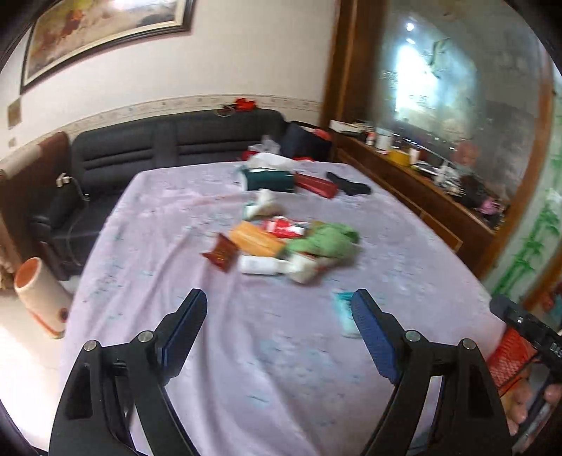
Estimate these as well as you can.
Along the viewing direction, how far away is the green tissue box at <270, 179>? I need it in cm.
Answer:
58.8 cm
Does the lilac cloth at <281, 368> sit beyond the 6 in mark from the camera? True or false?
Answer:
true
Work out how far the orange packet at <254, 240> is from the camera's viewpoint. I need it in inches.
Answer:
16.2 in
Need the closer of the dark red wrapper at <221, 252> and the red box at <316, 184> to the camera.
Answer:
the dark red wrapper
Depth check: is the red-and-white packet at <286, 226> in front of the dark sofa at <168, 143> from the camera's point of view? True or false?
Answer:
true
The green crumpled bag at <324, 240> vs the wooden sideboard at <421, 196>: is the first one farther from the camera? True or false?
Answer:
false
